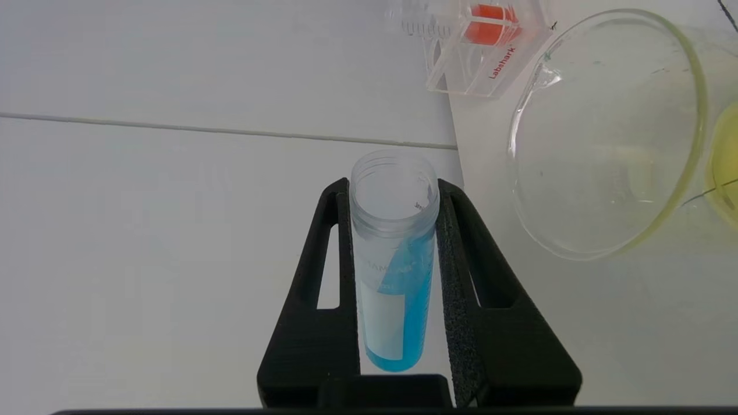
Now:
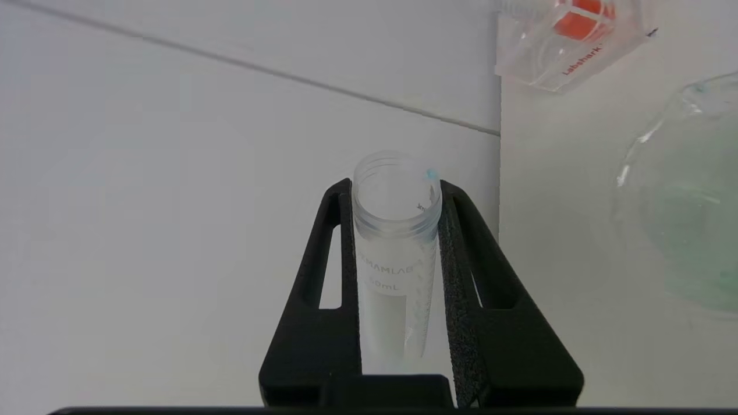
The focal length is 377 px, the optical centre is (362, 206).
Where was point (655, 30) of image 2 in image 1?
[555, 23]
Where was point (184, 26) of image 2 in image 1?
[143, 102]
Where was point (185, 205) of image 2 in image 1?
[159, 265]
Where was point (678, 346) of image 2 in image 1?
[643, 312]
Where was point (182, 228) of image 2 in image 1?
[157, 288]
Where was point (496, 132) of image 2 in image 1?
[454, 147]
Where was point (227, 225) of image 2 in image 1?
[201, 278]
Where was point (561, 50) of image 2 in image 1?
[482, 57]
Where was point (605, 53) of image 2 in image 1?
[520, 52]
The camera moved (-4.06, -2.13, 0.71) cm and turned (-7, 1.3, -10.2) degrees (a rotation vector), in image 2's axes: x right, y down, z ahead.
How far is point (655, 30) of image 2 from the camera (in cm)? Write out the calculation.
In image 1: (555, 23)
Lens distortion: small
Corrected for the turn = (555, 23) rotated by (7, -1.3, 10.2) degrees = (591, 5)
Disparity in x = 591 - 655 = -64 px
Pixels from centre = 591 - 362 = 229 px
Depth = (focal length · move right - pixels from centre · move ahead) / disparity = (377 · (-4.06) - 229 · 0.71) / (-64) = (-1530.62 - 162.59) / (-64) = -1693.21 / (-64) = 26.5 cm
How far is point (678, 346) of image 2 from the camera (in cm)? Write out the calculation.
In image 1: (643, 312)
Lens distortion: small
Corrected for the turn = (643, 312) rotated by (7, -1.3, 10.2) degrees = (603, 307)
Disparity in x = 603 - 678 = -75 px
Pixels from centre = 603 - 362 = 241 px
Depth = (focal length · move right - pixels from centre · move ahead) / disparity = (377 · (-4.06) - 241 · 0.71) / (-75) = (-1530.62 - 171.11) / (-75) = -1701.73 / (-75) = 22.7 cm
